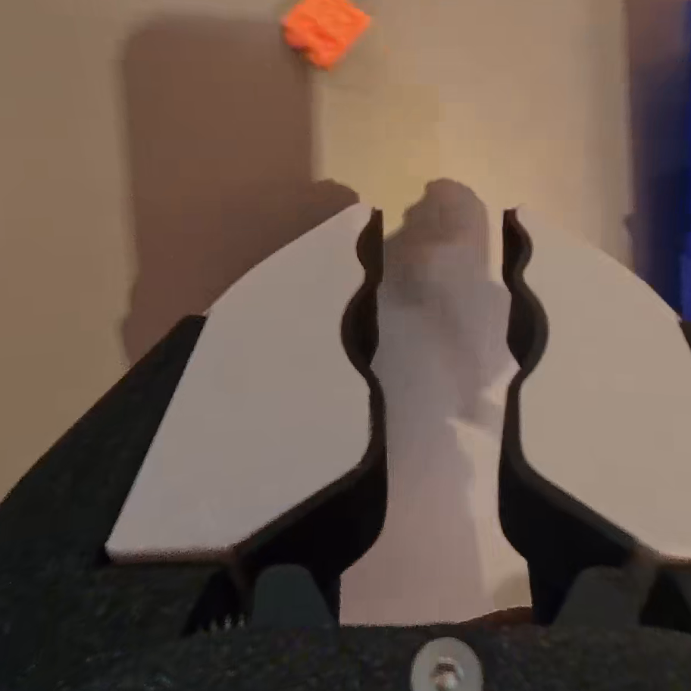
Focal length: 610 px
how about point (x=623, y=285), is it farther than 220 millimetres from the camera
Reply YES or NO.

NO

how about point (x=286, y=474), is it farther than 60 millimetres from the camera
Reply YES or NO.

YES

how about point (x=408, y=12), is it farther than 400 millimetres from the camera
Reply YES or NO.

NO

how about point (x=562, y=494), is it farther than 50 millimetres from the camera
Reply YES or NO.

YES

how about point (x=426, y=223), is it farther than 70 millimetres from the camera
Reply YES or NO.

YES

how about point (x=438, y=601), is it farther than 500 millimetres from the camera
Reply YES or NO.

NO

